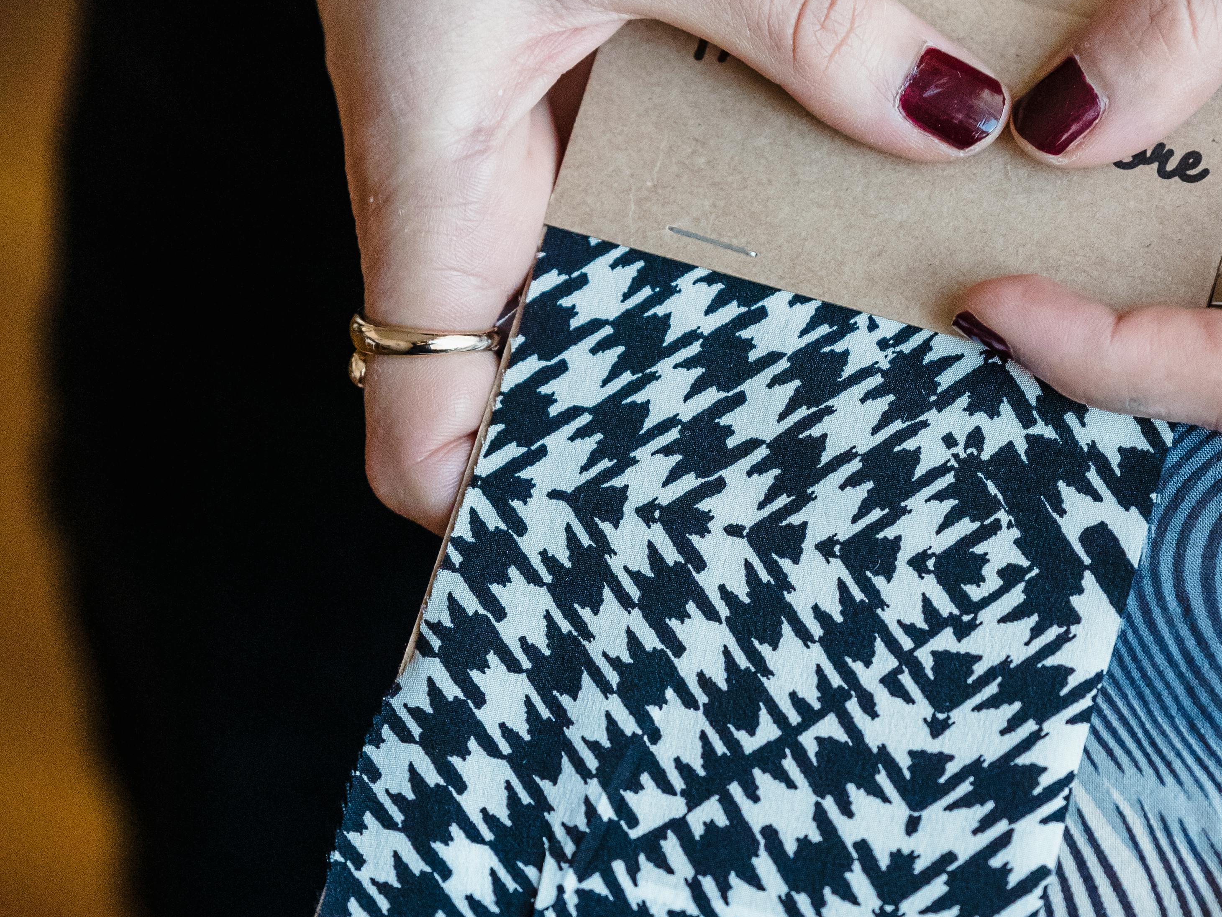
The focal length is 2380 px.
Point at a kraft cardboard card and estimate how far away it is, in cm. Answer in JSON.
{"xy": [879, 209], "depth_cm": 29.0}
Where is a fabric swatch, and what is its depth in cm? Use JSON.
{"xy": [731, 739], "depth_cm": 28.3}
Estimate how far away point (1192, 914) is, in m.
0.288
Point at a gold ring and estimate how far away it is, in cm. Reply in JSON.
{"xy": [422, 340], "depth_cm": 30.2}
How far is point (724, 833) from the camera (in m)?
0.282
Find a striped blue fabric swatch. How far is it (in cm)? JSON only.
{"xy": [1175, 857], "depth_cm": 28.8}
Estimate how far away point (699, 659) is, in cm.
28.4
